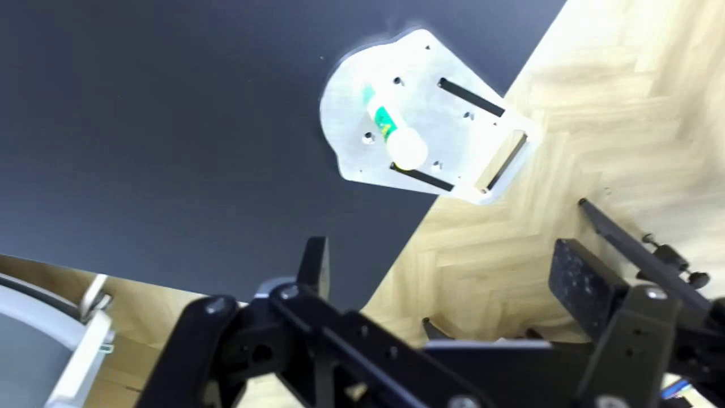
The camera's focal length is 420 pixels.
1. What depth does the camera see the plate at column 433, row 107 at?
approx. 48.3 cm
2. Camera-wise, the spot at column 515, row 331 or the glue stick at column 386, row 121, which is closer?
the glue stick at column 386, row 121
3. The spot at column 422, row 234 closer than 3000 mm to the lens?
yes
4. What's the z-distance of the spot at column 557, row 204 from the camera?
approx. 165.2 cm
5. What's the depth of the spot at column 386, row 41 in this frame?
approx. 44.8 cm
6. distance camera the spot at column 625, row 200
approx. 171.2 cm
